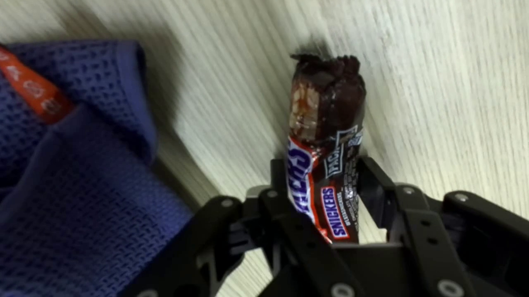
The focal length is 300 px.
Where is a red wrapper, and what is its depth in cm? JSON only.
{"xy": [34, 88], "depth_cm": 11.7}
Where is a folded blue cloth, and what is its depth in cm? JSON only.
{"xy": [108, 198], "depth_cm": 14.6}
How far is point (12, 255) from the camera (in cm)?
10.7
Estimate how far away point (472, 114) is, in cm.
15.6
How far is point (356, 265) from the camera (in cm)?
8.5
